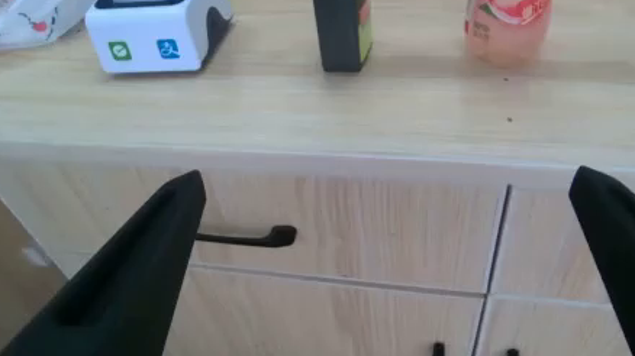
What is the depth value of the pink bottle at pixel (511, 5)? Answer: 35.1 centimeters
What is the depth value of the scanner at pixel (158, 15)? Answer: 41.6 centimeters
What is the depth value of point (364, 317)? Answer: 49.2 centimeters
What is the depth value of the dark bottle at pixel (339, 9)? Answer: 37.5 centimeters
What is the depth value of point (299, 255)? Answer: 43.2 centimeters
What is the depth value of point (386, 332)? Answer: 50.4 centimeters
Point (231, 295): more than 35 centimeters from the lens or not? Answer: yes
